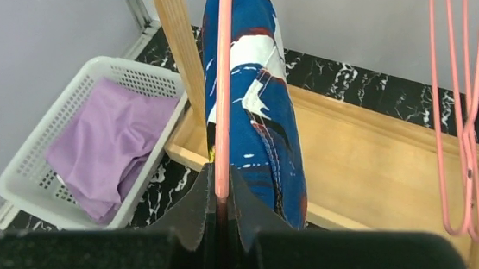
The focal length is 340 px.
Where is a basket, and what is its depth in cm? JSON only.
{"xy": [28, 184], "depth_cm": 65.5}
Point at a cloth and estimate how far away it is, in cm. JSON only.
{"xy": [99, 154], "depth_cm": 66.4}
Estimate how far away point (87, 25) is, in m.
0.809
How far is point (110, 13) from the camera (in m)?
0.863
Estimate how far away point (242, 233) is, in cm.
7.5
